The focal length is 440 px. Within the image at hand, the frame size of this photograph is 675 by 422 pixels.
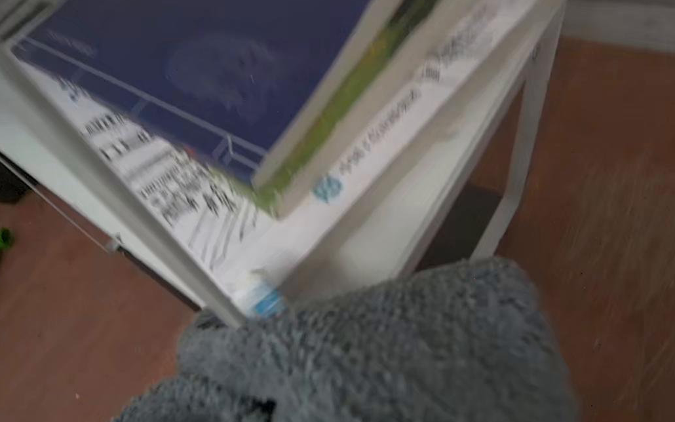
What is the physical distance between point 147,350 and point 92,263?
0.124 metres

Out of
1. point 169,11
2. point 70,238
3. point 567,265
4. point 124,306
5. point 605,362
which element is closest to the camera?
point 169,11

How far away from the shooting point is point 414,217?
170 millimetres

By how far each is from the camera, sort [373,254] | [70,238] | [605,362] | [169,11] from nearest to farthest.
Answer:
1. [373,254]
2. [169,11]
3. [605,362]
4. [70,238]

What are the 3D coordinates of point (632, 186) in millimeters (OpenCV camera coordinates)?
(229, -18, 359)

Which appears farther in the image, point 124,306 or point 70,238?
point 70,238

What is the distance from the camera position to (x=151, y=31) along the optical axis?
206 millimetres

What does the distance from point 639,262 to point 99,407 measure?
1.399 ft

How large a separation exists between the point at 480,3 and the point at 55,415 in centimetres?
41.6

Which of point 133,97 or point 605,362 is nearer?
point 133,97

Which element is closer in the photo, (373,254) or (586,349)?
(373,254)

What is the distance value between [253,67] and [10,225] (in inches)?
18.60

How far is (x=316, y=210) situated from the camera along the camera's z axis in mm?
161

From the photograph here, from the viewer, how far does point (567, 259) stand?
1.108ft

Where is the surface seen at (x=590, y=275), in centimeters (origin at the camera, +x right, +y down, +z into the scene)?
(18.1, 4.4, 32.8)

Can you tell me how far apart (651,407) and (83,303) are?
0.455 meters

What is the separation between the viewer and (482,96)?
194mm

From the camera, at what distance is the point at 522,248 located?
0.349m

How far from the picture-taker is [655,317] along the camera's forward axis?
0.305 metres

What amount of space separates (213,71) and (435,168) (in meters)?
0.097

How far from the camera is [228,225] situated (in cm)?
16.5

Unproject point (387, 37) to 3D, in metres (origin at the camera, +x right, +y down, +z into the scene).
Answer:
(0.020, -0.066, 0.181)

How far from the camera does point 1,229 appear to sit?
0.474 meters
